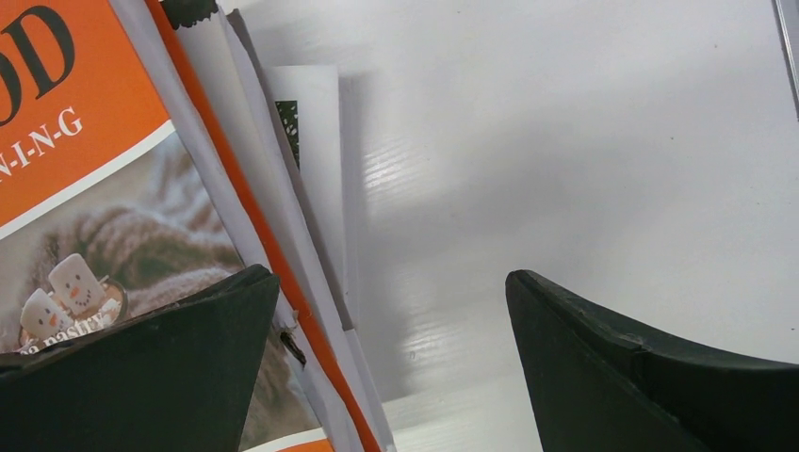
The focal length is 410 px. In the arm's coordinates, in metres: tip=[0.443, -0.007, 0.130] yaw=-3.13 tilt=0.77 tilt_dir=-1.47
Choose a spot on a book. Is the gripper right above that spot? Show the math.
Book: at (118, 242)
Spot straight below the gripper: (406, 234)
Offset right in the picture ≈ -0.112 m
Offset up in the picture ≈ 0.008 m
Picture right, in the arm's axes = (cos(yaw), sin(yaw)) = (cos(-3.13), sin(-3.13)) = (-1.000, -0.012)
Picture up, in the arm's axes = (-sin(yaw), cos(yaw)) = (0.012, -1.000)
Move = offset right × picture right + offset up × picture up = -0.112 × (-1.000, -0.012) + 0.008 × (0.012, -1.000) = (0.112, -0.007) m
New position = tip + move = (0.443, -0.007) + (0.112, -0.007) = (0.555, -0.014) m
Length of the move = √(0.112² + (-0.007)²) = 0.112 m
Lined up (within 0.02 m)? 0.112 ≥ 0.02, so no
